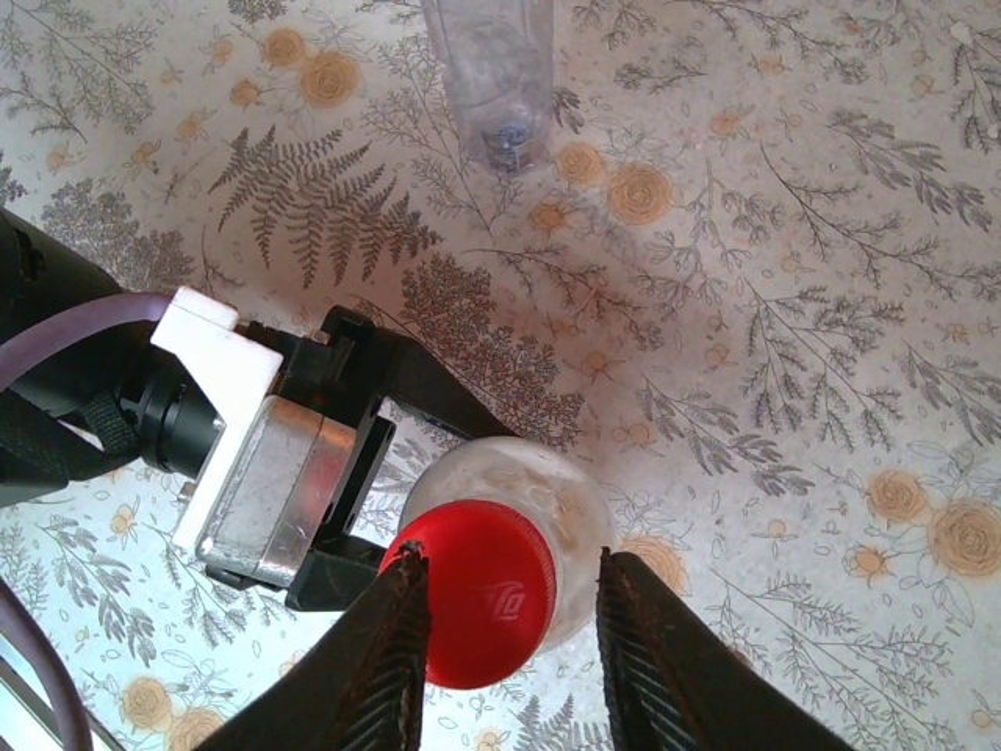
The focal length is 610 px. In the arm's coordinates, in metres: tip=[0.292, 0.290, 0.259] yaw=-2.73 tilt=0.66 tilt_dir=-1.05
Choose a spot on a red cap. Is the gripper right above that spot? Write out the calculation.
Red cap: pixel (491, 571)
Spot straight below the gripper: (515, 584)
Error right in the image ~ -0.004 m
Error up in the image ~ 0.002 m
Image right, in the arm's axes = (cos(yaw), sin(yaw)) = (cos(-2.73), sin(-2.73)) = (-0.916, -0.400)
Image up, in the arm's axes = (-sin(yaw), cos(yaw)) = (0.400, -0.916)
Move = error right * image right + error up * image up = -0.004 * (-0.916, -0.400) + 0.002 * (0.400, -0.916) = (0.004, 0.000) m
New position = tip + move = (0.292, 0.290) + (0.004, 0.000) = (0.296, 0.290) m
Length of the move = sqrt(0.004**2 + 0.000**2) = 0.004 m
Lined up (within 0.02 m)? 0.004 < 0.02, so yes
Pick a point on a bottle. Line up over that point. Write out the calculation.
Bottle: pixel (491, 46)
Spot straight below the gripper: (515, 584)
Error right in the image ~ -0.017 m
Error up in the image ~ 0.203 m
Image right, in the arm's axes = (cos(yaw), sin(yaw)) = (cos(-2.73), sin(-2.73)) = (-0.916, -0.400)
Image up, in the arm's axes = (-sin(yaw), cos(yaw)) = (0.400, -0.916)
Move = error right * image right + error up * image up = -0.017 * (-0.916, -0.400) + 0.203 * (0.400, -0.916) = (0.097, -0.179) m
New position = tip + move = (0.292, 0.290) + (0.097, -0.179) = (0.389, 0.111) m
Length of the move = sqrt(0.097**2 + (-0.179)**2) = 0.204 m
Lined up before the move (within 0.02 m)? 0.204 >= 0.02, so no
